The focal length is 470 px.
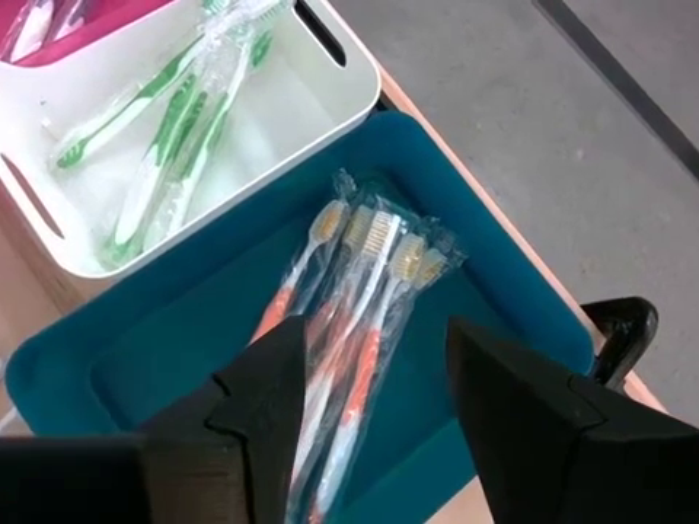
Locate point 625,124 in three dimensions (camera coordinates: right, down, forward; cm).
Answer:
(80.0, -40.0, 138.5)

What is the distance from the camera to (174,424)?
60mm

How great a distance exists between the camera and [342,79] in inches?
11.58

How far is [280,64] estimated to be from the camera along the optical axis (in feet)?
1.113

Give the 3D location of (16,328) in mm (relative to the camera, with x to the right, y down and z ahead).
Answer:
(-204, 40, 286)

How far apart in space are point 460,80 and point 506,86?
0.134m

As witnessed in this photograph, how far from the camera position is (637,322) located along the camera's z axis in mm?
301

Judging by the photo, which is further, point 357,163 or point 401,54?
point 401,54

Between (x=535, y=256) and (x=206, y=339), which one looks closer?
(x=535, y=256)

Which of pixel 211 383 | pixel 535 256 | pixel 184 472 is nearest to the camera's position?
pixel 184 472

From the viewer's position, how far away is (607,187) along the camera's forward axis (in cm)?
132.5

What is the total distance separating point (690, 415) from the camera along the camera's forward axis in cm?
120.5

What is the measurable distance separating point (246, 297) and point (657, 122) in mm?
1532

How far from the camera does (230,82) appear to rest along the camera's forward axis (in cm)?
29.7

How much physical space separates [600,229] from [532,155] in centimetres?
27.1

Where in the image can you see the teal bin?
(519, 335)

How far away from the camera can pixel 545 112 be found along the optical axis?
1.352 m

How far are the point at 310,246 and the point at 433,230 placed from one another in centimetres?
7.8
